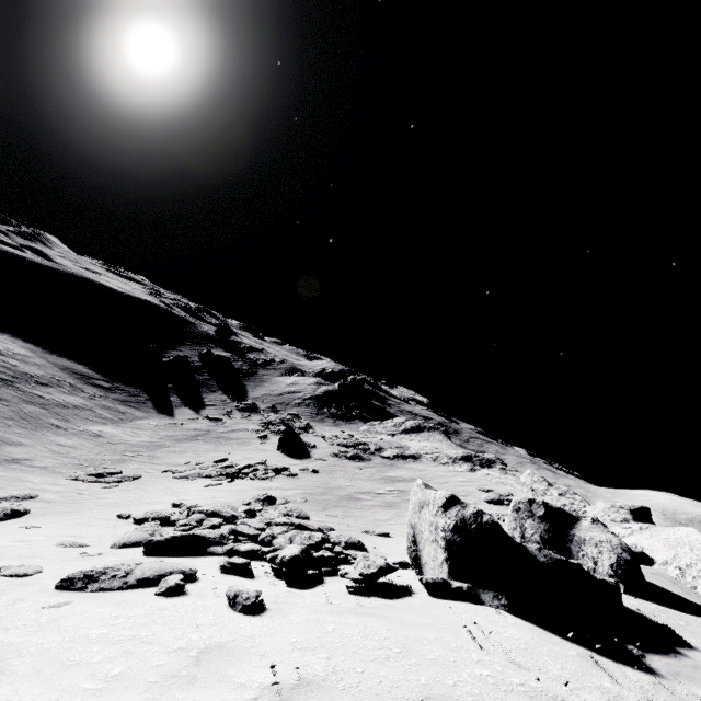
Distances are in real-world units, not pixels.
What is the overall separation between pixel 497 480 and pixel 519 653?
22891 millimetres

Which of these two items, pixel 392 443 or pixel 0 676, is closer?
pixel 0 676

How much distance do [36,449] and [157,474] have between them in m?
7.65

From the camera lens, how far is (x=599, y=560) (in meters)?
8.26

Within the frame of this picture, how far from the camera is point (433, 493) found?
766 cm

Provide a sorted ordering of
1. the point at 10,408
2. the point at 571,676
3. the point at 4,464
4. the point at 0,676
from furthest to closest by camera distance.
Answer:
the point at 10,408 → the point at 4,464 → the point at 571,676 → the point at 0,676

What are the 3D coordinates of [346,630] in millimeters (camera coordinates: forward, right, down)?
(4496, -49, 3590)

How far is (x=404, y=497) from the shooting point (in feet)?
63.3

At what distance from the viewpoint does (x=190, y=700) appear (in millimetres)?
2996

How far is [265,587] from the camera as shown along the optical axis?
6402 millimetres

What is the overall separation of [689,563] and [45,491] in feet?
86.8

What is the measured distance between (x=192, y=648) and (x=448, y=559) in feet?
14.7

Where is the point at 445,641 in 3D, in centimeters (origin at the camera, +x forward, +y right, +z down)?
(430, 116, 357)

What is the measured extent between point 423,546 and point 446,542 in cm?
113

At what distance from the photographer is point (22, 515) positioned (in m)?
13.4

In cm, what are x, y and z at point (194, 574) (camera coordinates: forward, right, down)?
(643, -286, 411)

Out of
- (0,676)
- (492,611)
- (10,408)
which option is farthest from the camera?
(10,408)

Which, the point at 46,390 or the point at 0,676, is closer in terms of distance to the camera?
the point at 0,676

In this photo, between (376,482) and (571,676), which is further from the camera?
(376,482)

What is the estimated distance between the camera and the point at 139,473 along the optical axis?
22.4 meters

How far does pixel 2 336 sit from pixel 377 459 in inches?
1728

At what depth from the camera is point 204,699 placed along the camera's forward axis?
3.02 metres

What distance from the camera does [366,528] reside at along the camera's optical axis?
14.0 m
